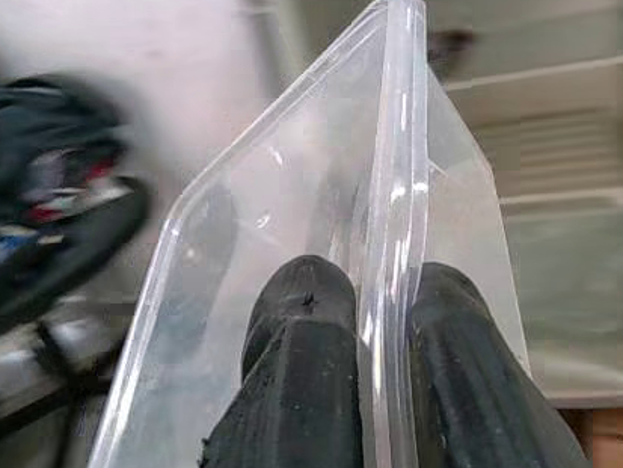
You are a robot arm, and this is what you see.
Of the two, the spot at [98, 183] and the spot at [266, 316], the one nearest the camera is the spot at [266, 316].
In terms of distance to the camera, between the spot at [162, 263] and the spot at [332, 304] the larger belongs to the spot at [162, 263].
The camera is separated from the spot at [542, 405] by 62 mm.
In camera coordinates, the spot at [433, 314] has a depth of 73 mm.
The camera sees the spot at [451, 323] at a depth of 70 mm.
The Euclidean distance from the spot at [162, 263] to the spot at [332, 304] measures 117 mm.
